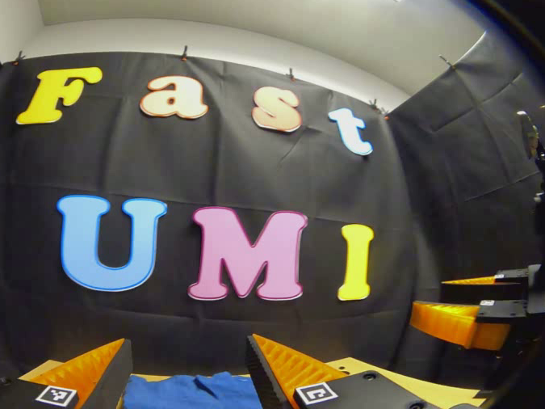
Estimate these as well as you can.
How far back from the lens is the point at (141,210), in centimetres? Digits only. 65.3
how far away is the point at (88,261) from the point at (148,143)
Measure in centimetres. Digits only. 45.0
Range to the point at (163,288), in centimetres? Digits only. 63.7
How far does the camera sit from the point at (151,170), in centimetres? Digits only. 69.7
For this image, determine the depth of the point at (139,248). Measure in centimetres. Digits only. 62.5
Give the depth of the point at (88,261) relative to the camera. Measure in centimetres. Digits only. 56.7
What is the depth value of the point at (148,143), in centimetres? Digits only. 71.2
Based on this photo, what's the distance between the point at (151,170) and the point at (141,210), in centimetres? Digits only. 14.5
